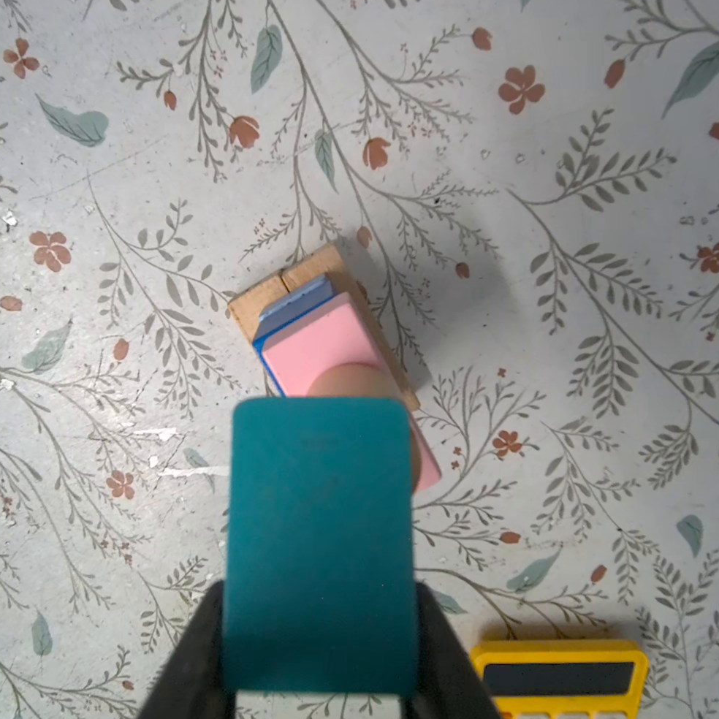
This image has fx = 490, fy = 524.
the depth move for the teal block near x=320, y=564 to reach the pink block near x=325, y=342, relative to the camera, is farther
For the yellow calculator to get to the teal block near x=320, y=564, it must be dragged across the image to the left.
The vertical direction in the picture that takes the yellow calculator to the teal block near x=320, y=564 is up.
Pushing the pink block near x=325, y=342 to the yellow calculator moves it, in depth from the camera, farther
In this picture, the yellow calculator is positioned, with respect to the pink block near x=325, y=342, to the right.
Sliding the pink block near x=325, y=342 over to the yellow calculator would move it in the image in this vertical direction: down.
